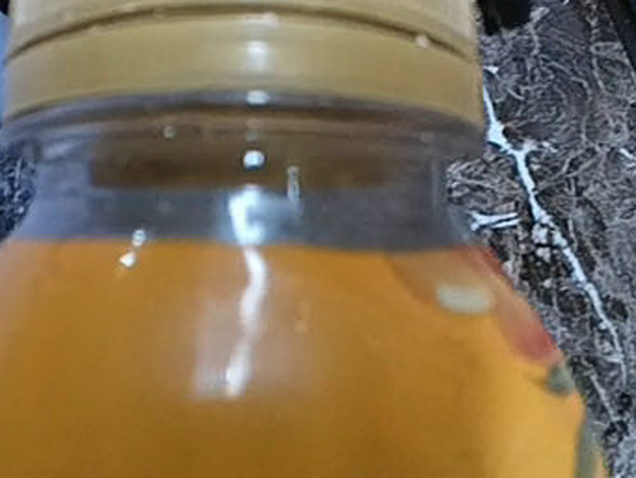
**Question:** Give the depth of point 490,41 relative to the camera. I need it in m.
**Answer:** 0.47 m.

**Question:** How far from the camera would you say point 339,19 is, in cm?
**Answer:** 6 cm.

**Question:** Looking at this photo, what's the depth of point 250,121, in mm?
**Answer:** 63 mm.

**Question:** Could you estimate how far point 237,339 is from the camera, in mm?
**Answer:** 57 mm.

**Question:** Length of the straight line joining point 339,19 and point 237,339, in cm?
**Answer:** 3 cm.

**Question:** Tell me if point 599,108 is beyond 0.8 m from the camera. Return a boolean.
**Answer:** False

